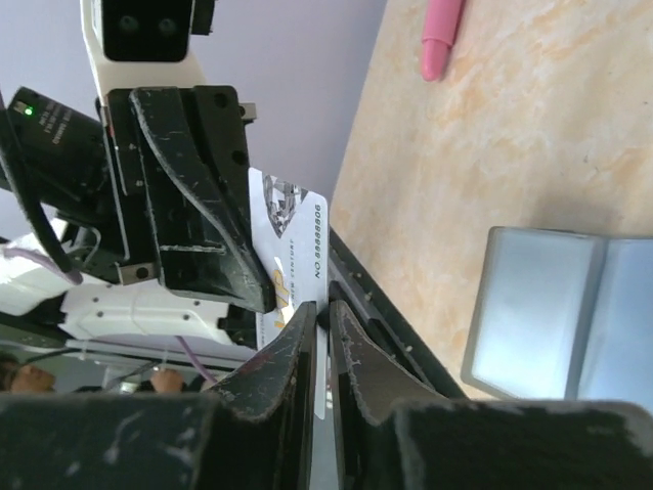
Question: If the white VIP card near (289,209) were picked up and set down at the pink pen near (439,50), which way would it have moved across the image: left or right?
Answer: right

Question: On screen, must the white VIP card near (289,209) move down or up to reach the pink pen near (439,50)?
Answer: up

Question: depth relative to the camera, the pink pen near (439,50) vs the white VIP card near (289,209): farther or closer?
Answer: farther

